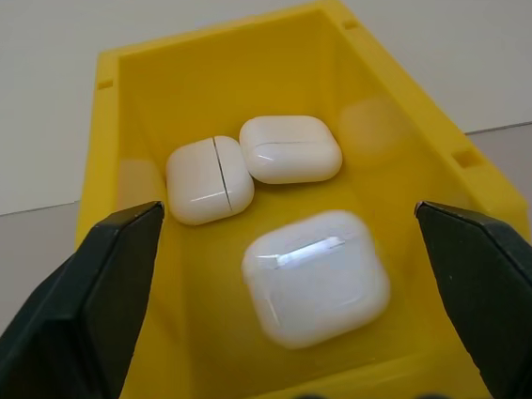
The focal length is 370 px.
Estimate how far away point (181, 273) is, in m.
0.170
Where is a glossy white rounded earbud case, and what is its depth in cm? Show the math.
Pixel: (316, 278)
Edges: (254, 302), (376, 255)
Apparent span = sqrt((376 - 254)^2 + (302 - 255)^2) = 131 px
True span: about 5.1 cm
Distance = focal length * true span / apparent span = 370 * 5.1 / 131 = 14.4 cm
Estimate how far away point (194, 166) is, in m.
0.188
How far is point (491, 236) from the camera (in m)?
0.072
